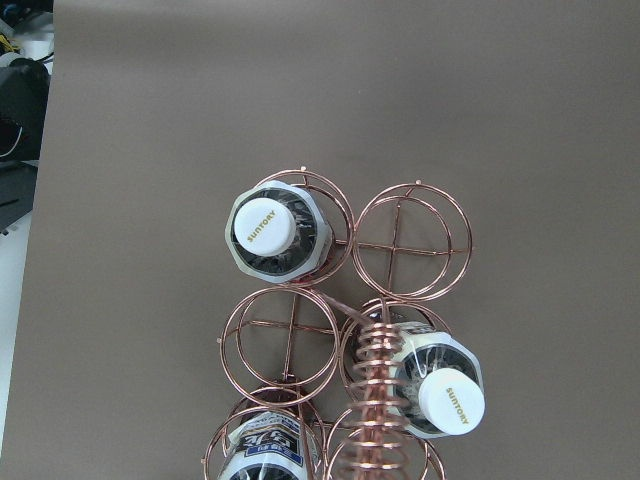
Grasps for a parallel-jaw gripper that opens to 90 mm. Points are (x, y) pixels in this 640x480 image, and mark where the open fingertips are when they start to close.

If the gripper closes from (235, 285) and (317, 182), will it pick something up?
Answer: Yes

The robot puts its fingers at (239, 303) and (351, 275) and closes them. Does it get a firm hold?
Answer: No

